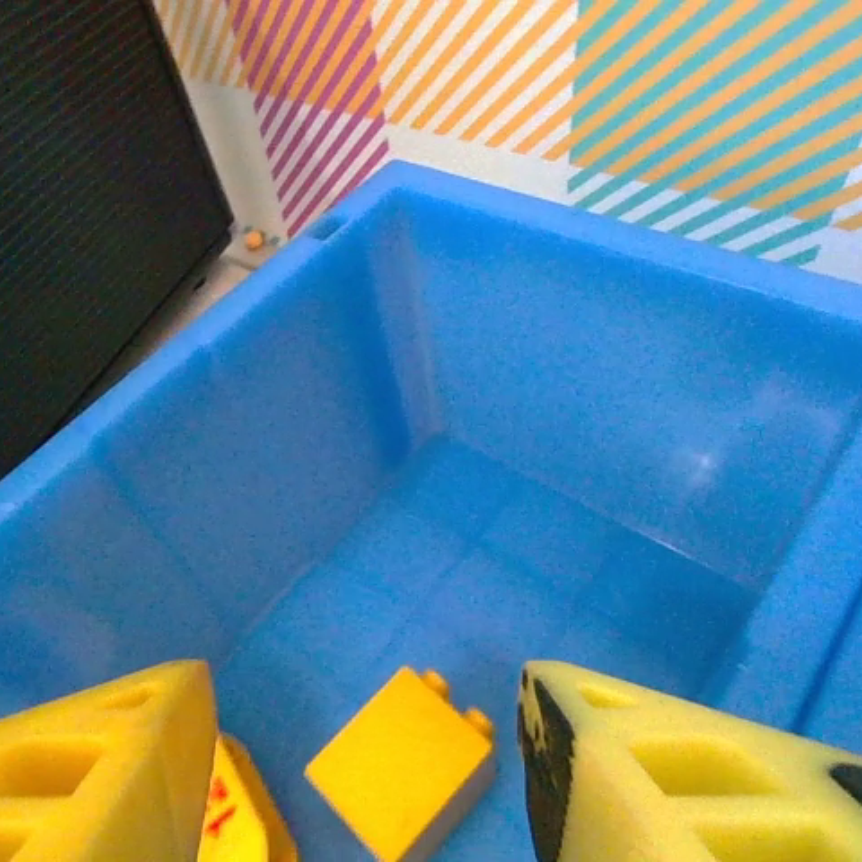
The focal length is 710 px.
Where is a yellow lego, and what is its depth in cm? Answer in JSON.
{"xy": [408, 764], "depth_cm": 17.9}
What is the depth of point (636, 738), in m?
0.069
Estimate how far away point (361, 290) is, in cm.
21.3
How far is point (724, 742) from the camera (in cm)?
6.8
